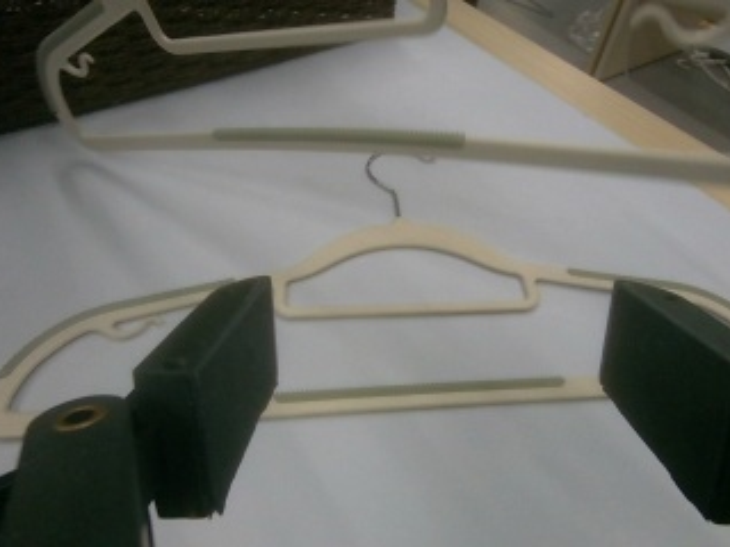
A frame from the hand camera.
1. What is the distance between the camera and point (571, 213) (m)?
0.340 meters.
2. Checking: how far is point (151, 306) from point (311, 450) (m)?
0.122 meters.
3. From this vantage point, how far off is point (448, 276) (m)?
0.301 meters.
4. Is point (530, 418) farther from the camera than point (589, 288), or is it the other way around?
Point (589, 288).
5. Point (311, 450) and point (607, 105): which is further from the camera?
Point (607, 105).
6. What's the depth of point (151, 306) in this frame (m)?
0.280 meters.
